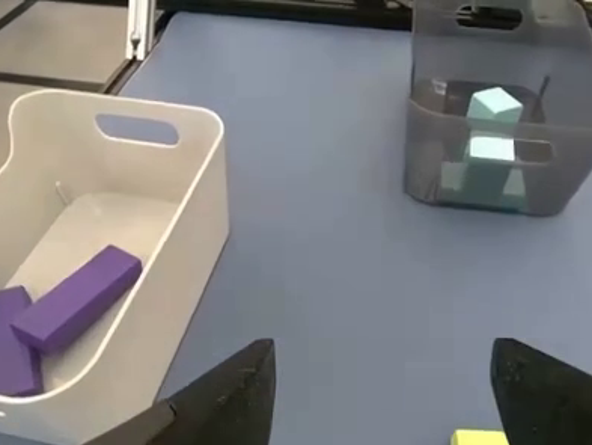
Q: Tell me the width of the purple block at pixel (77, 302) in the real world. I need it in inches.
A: Best guess: 1 in.
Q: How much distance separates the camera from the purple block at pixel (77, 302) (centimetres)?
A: Around 27 cm.
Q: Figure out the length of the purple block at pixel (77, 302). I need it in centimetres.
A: Estimated 8 cm.
